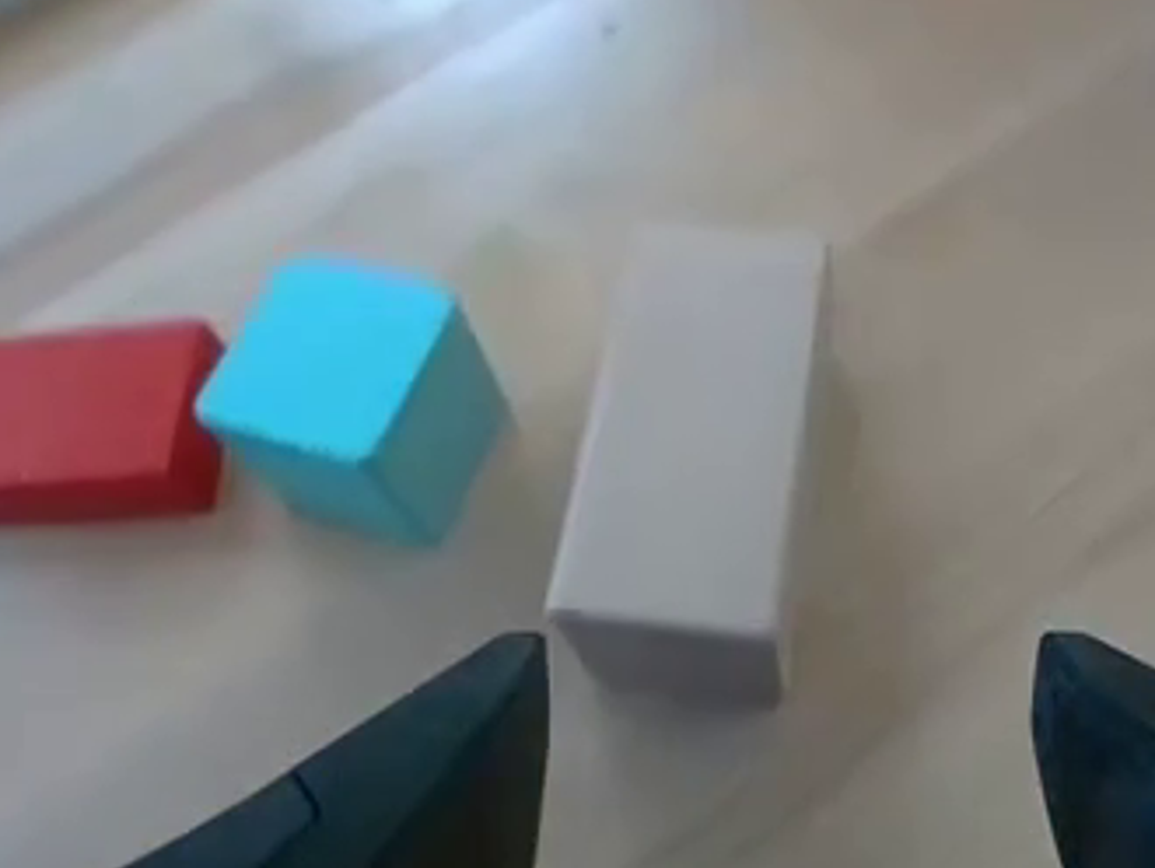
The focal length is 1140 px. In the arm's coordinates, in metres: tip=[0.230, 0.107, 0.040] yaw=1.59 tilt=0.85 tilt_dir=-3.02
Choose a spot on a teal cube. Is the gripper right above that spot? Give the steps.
Teal cube: at (355, 407)
Going straight down, the gripper lands at: (820, 819)
Gap right in the image ≈ -0.062 m
Gap up in the image ≈ 0.051 m
Image right, in the arm's axes = (cos(yaw), sin(yaw)) = (cos(1.59), sin(1.59)) = (-0.019, 1.000)
Image up, in the arm's axes = (-sin(yaw), cos(yaw)) = (-1.000, -0.019)
Move = gap right · image right + gap up · image up = -0.062 · (-0.019, 1.000) + 0.051 · (-1.000, -0.019) = (-0.050, -0.063) m
Target = tip + move = (0.230, 0.107) + (-0.050, -0.063) = (0.180, 0.044) m
Length of the move = √((-0.050)² + (-0.063)²) = 0.080 m
Lined up (within 0.02 m)? 0.080 ≥ 0.02, so no
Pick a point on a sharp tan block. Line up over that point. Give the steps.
Sharp tan block: at (673, 568)
Going straight down, the gripper lands at: (820, 819)
Gap right in the image ≈ -0.017 m
Gap up in the image ≈ 0.025 m
Image right, in the arm's axes = (cos(yaw), sin(yaw)) = (cos(1.59), sin(1.59)) = (-0.019, 1.000)
Image up, in the arm's axes = (-sin(yaw), cos(yaw)) = (-1.000, -0.019)
Move = gap right · image right + gap up · image up = -0.017 · (-0.019, 1.000) + 0.025 · (-1.000, -0.019) = (-0.025, -0.017) m
Target = tip + move = (0.230, 0.107) + (-0.025, -0.017) = (0.205, 0.090) m
Length of the move = √((-0.025)² + (-0.017)²) = 0.030 m
Already lined up (within 0.02 m)? 0.030 ≥ 0.02, so no
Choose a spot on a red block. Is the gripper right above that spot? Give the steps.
Red block: at (29, 428)
Going straight down, the gripper lands at: (820, 819)
Gap right in the image ≈ -0.125 m
Gap up in the image ≈ 0.060 m
Image right, in the arm's axes = (cos(yaw), sin(yaw)) = (cos(1.59), sin(1.59)) = (-0.019, 1.000)
Image up, in the arm's axes = (-sin(yaw), cos(yaw)) = (-1.000, -0.019)
Move = gap right · image right + gap up · image up = -0.125 · (-0.019, 1.000) + 0.060 · (-1.000, -0.019) = (-0.058, -0.126) m
Target = tip + move = (0.230, 0.107) + (-0.058, -0.126) = (0.172, -0.019) m
Length of the move = √((-0.058)² + (-0.126)²) = 0.139 m
Lined up (within 0.02 m)? 0.139 ≥ 0.02, so no
